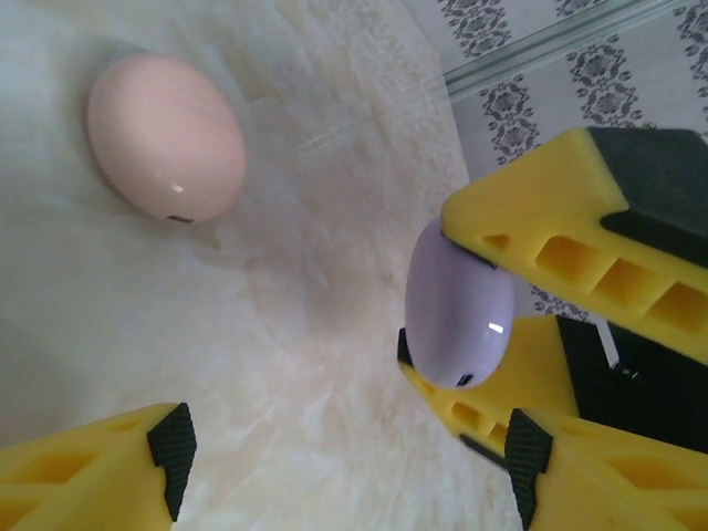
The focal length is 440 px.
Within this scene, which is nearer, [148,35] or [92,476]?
[92,476]

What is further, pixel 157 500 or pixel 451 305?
pixel 451 305

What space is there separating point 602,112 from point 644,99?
0.052 meters

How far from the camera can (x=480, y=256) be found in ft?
0.338

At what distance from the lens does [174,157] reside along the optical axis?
118 mm

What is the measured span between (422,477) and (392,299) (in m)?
0.106

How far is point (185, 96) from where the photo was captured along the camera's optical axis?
0.125 meters

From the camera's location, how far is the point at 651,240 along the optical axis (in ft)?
0.265

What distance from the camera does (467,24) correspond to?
595 mm

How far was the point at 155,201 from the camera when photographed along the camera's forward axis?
118 millimetres

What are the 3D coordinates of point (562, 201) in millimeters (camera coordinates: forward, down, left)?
(87, -14, -44)

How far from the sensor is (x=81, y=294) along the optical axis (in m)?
0.106

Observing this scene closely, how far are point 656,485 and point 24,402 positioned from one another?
11.7 centimetres

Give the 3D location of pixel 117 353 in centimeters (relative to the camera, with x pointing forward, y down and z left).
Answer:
(11.1, 2.2, 5.9)

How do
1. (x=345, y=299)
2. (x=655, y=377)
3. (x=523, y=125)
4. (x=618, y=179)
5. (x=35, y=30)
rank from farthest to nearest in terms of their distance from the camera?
(x=523, y=125)
(x=345, y=299)
(x=655, y=377)
(x=35, y=30)
(x=618, y=179)

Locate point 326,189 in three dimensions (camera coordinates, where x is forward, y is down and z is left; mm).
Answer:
(233, -42, 11)

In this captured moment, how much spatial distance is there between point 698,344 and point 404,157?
30.9cm

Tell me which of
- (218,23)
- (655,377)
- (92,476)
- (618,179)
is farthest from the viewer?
(218,23)

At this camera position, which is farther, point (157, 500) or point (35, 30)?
point (35, 30)

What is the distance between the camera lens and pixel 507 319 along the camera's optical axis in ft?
0.344

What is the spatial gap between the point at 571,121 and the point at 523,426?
27.20 inches

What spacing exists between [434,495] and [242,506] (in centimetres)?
16.5

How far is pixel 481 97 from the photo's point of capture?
71.1 centimetres
